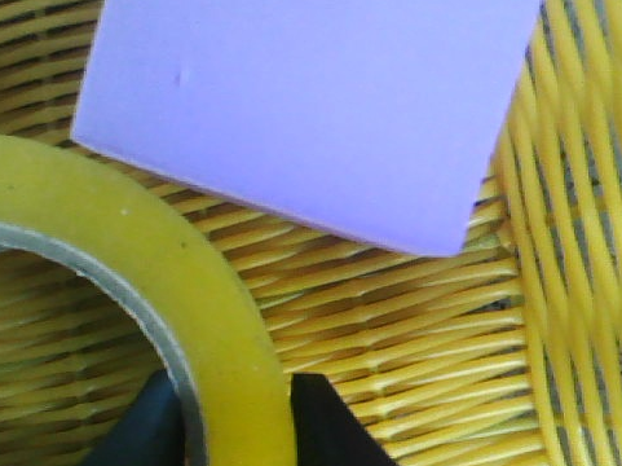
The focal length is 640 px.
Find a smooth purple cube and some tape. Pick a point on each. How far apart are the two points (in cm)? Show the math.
Smooth purple cube: pixel (314, 91), depth ≈ 9.2 cm
Tape: pixel (151, 291), depth ≈ 9.8 cm
Difference across the image ≈ 3.8 cm
Depth difference = 9.8 - 9.2 = 0.6 cm
Distance = √(difference across the image² + depth difference²) = √(3.8² + 0.6²) = 3.8 cm
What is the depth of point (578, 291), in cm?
13.6
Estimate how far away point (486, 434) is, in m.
0.149
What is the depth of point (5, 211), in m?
0.099
